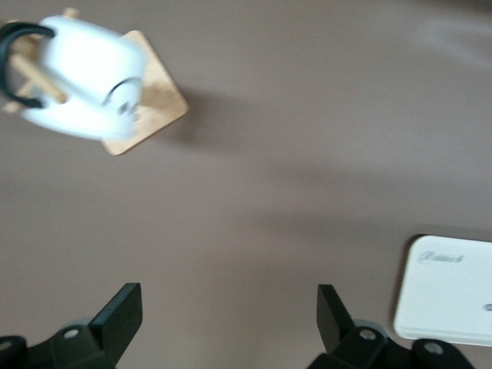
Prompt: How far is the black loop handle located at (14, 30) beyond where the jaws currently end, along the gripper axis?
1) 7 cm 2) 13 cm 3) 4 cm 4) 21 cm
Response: 1) 7 cm

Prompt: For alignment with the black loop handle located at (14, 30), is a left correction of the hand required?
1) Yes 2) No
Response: 1) Yes

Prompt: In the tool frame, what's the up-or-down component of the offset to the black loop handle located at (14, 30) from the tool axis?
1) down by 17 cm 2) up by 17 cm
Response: 2) up by 17 cm

